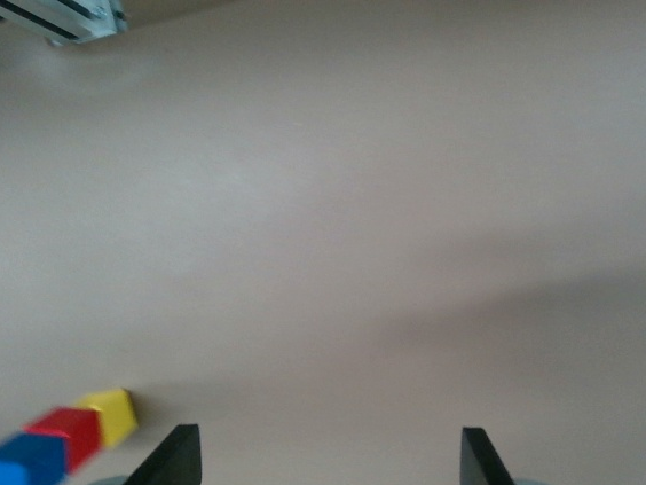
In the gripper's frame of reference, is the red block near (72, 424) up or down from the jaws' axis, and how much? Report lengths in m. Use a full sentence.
The up/down move of the end effector in its own frame that lines it up with the red block near (72, 424) is 0.122 m down.
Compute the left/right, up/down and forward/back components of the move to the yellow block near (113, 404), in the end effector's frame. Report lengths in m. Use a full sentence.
In the end effector's own frame, reaching the yellow block near (113, 404) takes a move of 0.274 m to the left, 0.125 m down and 0.331 m forward.
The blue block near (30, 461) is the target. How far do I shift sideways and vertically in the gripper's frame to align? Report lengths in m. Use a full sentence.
Aligning the claw with the blue block near (30, 461) in the gripper frame takes 0.285 m to the left and 0.130 m down.
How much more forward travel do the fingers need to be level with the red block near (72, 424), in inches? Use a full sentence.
Only counting the approach direction, the red block near (72, 424) is forward of the fingertip plane by 10.7 in.
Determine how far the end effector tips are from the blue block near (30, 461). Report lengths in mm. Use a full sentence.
Right now, the blue block near (30, 461) is 381 mm from the gripper tips.
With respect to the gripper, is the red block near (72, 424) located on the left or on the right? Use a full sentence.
With respect to the fingers, the red block near (72, 424) is located on the left.
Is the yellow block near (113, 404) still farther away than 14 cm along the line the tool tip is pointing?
Yes
